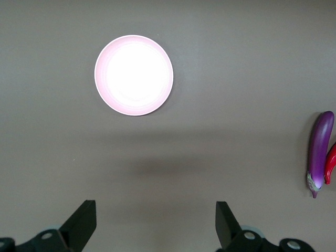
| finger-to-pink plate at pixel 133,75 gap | 42.0 cm |
